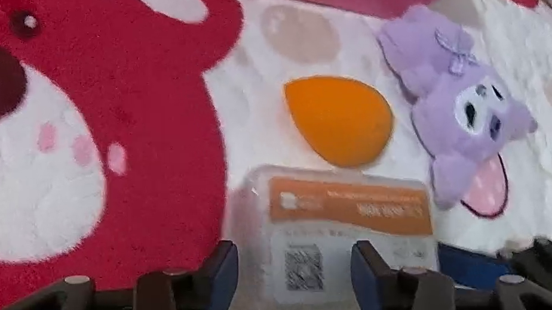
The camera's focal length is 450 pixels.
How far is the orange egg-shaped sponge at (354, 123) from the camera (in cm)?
20.7
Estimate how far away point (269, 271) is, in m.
0.145
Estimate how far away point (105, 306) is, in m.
0.086
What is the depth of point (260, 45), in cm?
21.6
